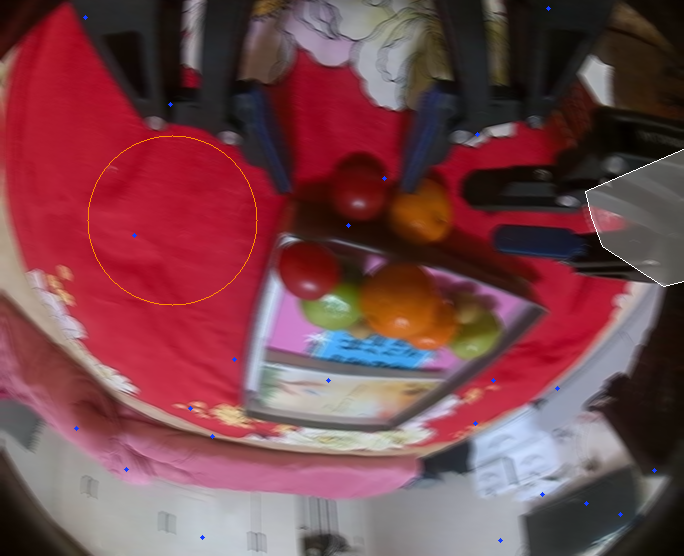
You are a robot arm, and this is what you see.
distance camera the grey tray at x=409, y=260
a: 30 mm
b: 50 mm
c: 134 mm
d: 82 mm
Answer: c
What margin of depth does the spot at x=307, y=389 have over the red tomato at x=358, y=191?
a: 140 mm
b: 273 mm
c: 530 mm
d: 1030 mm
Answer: a
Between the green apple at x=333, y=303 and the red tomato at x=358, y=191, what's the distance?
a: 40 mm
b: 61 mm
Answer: b
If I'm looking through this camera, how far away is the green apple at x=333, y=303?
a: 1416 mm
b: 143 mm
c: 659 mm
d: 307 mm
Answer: b
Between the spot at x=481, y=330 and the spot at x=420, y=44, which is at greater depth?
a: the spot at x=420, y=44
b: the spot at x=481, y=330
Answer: b
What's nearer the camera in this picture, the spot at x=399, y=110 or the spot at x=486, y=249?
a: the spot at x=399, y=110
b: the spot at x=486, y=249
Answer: a
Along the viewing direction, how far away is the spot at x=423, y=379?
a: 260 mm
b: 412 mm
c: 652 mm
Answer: a
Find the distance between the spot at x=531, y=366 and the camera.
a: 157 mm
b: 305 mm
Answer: b
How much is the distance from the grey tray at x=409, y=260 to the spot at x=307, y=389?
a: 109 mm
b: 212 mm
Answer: b
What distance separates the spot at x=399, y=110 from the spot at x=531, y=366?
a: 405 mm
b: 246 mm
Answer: a
